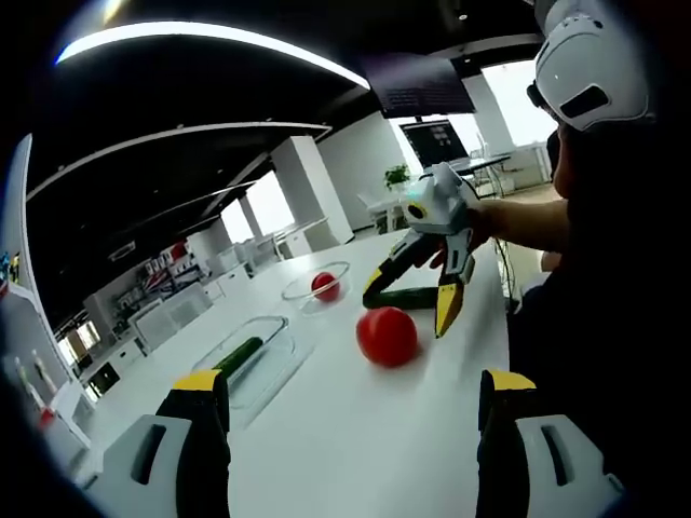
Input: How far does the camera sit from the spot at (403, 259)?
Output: Measured from the camera, the spot at (403, 259) is 12.6 in away.
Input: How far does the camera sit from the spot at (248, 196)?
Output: Measured from the camera, the spot at (248, 196) is 227.9 in away.
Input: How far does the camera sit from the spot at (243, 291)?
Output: Measured from the camera, the spot at (243, 291) is 39.9 in away.
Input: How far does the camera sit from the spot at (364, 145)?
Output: Measured from the camera, the spot at (364, 145) is 182.1 in away.
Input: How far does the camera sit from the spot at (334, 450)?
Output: Measured from the camera, the spot at (334, 450) is 6.5 in away.
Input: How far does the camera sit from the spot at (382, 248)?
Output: Measured from the camera, the spot at (382, 248) is 29.6 in away.
